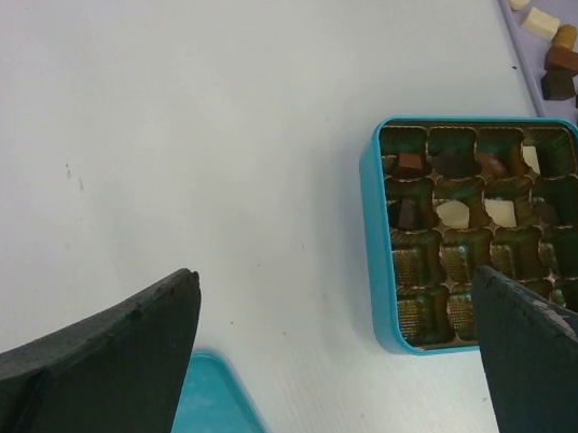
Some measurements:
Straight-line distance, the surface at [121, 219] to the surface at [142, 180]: 36 mm.
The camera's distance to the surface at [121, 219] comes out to 385 mm.
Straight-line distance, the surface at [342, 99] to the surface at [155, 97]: 163 mm.
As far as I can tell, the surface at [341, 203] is 399 mm from the camera.
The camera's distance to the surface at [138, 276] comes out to 374 mm.
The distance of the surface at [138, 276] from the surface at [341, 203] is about 172 mm.
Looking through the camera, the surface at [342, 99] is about 425 mm away.
